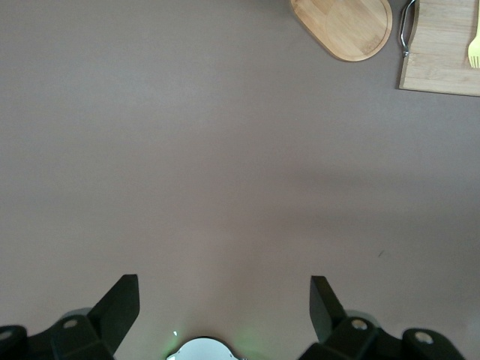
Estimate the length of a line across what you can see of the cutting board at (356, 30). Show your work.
True size: about 15.9 cm
Edge pixels: (308, 30), (390, 30)
Size in pixels = 390 - 308 = 82 px
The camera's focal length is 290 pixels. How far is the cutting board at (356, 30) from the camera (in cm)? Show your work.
Depth = focal length * true size / size in pixels = 290 * 15.9 / 82 = 56.2 cm
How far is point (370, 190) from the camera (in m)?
0.630
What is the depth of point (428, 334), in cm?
9.6
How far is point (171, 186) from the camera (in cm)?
63.2
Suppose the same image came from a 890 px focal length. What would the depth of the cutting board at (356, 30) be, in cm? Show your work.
Depth = focal length * true size / size in pixels = 890 * 15.9 / 82 = 172.6 cm
